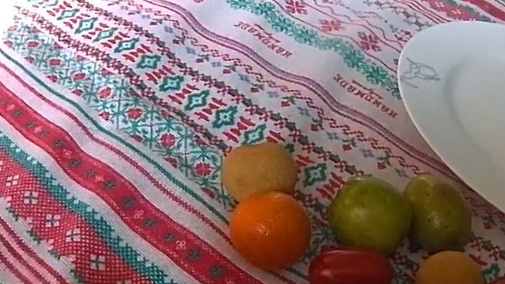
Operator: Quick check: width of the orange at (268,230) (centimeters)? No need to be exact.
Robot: about 3 cm
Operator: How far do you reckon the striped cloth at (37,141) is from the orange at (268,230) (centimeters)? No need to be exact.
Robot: about 12 cm
